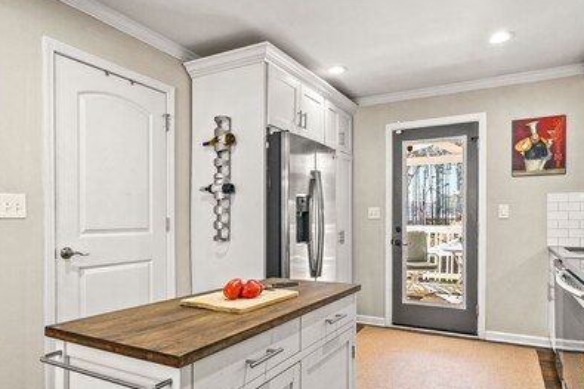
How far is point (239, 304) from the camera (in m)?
1.424
